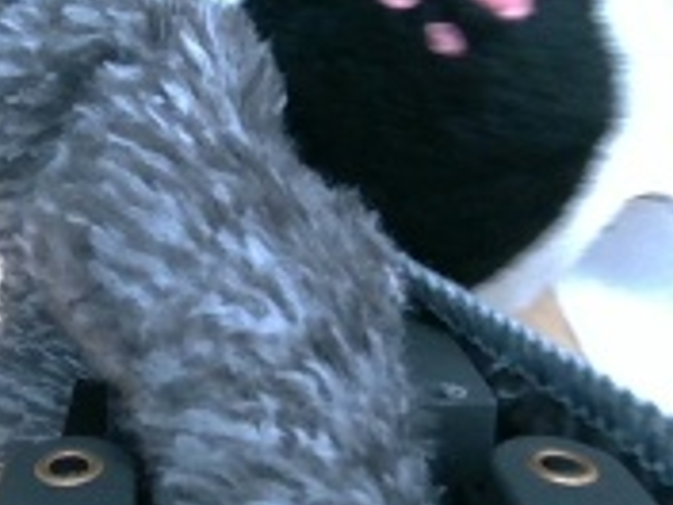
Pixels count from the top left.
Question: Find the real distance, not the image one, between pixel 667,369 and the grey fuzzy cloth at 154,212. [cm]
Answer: 16.7 centimetres

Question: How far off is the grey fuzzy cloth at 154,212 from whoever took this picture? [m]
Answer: It's 0.081 metres away.

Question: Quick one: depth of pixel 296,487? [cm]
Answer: 7.2 centimetres.

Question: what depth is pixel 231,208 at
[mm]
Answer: Maybe 83 millimetres.

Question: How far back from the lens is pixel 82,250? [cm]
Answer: Pixel 82,250 sits about 8.1 centimetres away.

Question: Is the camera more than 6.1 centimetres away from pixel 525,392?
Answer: Yes

